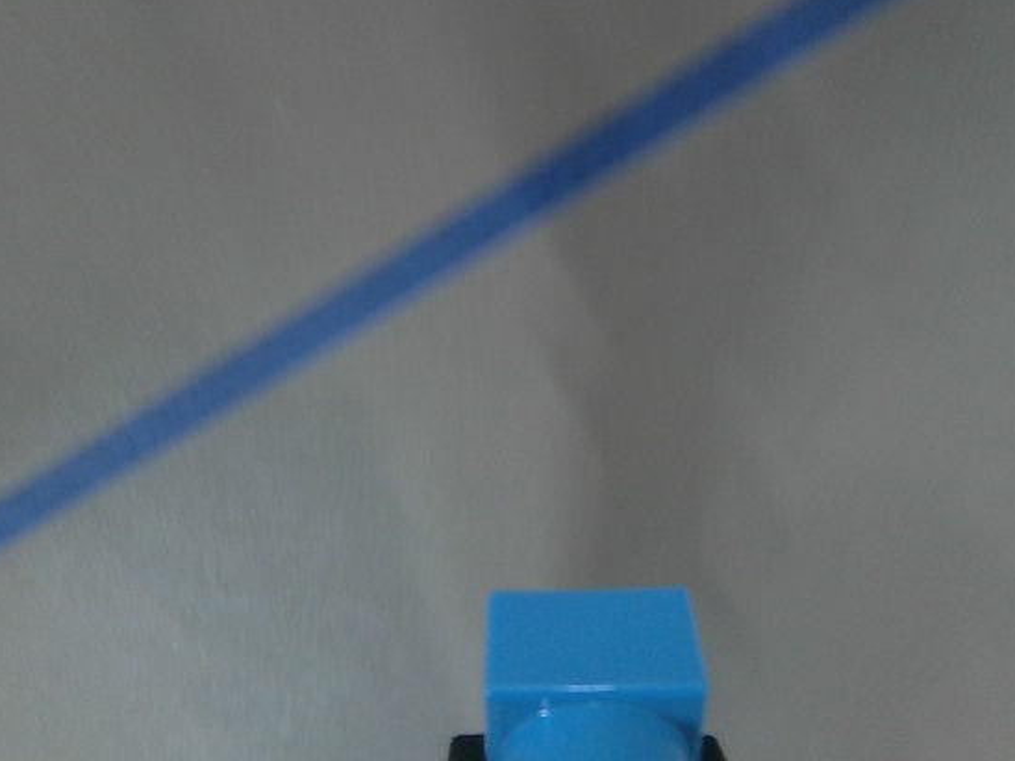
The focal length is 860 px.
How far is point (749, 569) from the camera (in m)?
0.210
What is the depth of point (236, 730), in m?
0.227
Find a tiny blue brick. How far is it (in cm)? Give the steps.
Location: (563, 648)
Edges: (485, 676), (702, 672)
Apparent size = sqrt((702 - 485)^2 + (676 - 672)^2) = 217 px
Actual size: about 3.2 cm
Distance from the camera = focal length * actual size / apparent size = 860 * 3.2 / 217 = 12.7 cm
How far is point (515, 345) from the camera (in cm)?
19.3
